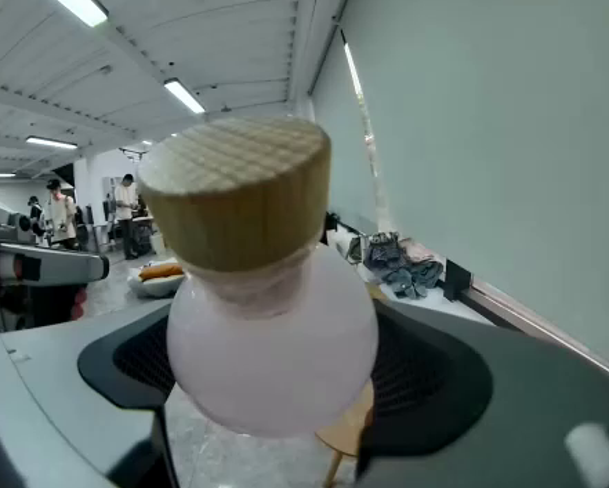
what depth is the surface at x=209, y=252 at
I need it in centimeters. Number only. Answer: 4
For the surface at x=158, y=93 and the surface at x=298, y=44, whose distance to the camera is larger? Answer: surface at x=158, y=93
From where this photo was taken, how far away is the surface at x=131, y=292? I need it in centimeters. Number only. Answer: 212
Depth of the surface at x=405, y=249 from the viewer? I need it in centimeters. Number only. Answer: 139
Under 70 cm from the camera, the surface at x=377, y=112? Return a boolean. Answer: false
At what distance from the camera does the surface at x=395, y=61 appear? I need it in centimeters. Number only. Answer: 90
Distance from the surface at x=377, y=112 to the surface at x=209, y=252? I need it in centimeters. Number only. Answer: 166
